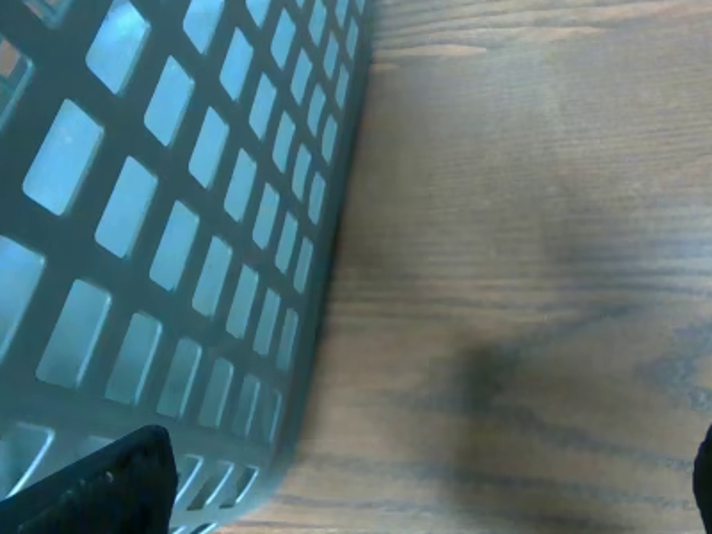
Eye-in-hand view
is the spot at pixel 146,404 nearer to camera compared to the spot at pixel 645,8 yes
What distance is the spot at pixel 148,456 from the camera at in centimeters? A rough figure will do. 9 cm
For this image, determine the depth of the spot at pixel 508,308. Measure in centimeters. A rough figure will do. 28 cm
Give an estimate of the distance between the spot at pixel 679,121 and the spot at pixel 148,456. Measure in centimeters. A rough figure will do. 30 cm
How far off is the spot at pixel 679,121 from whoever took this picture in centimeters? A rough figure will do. 29 cm
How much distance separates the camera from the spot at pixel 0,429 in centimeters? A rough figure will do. 13 cm
